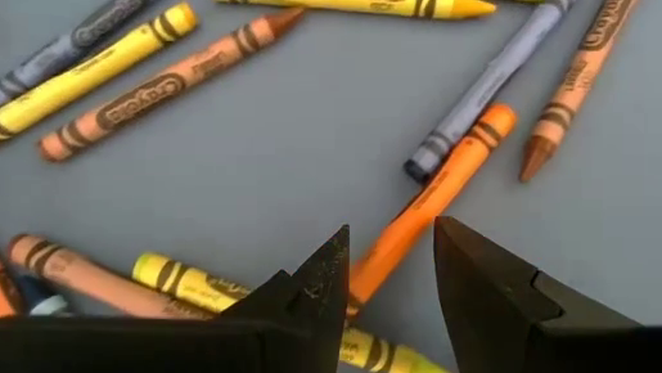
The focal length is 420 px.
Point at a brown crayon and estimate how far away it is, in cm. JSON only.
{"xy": [257, 35], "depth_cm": 13.0}
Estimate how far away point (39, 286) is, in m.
0.117
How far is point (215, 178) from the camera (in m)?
0.126
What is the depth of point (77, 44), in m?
0.133
